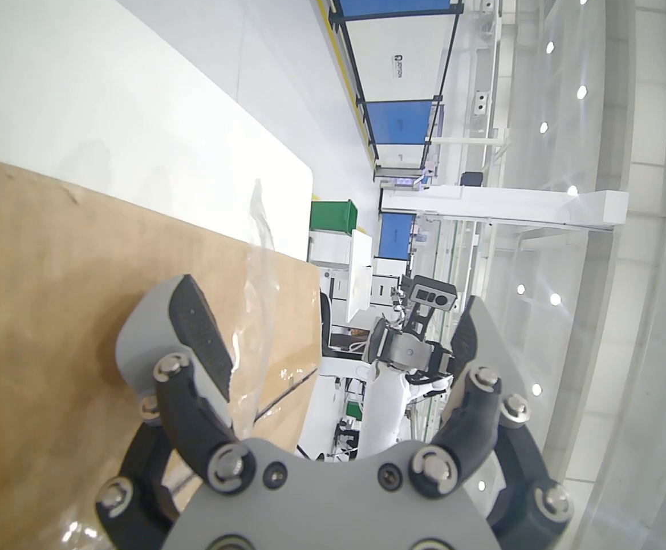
Prompt: What distance is the point at (x=239, y=53) from the camera at? (in meters) Tell me briefly.
Response: The scene depth at the point at (x=239, y=53) is 1.36 m.

Prompt: What distance is the point at (x=405, y=128) from the camera at? (in meters) Tell me briefly.
Response: The scene depth at the point at (x=405, y=128) is 4.07 m.

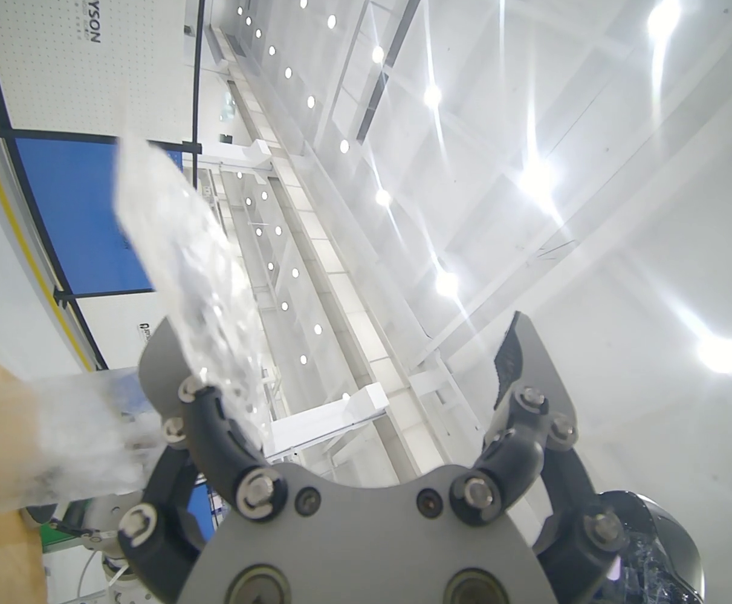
Prompt: What distance is the point at (x=625, y=449) from the camera at? (in meters) Tell me briefly.
Response: The scene depth at the point at (x=625, y=449) is 3.44 m.

Prompt: What distance is the point at (x=51, y=292) from the camera at? (in meters) Tell me briefly.
Response: The scene depth at the point at (x=51, y=292) is 2.23 m.

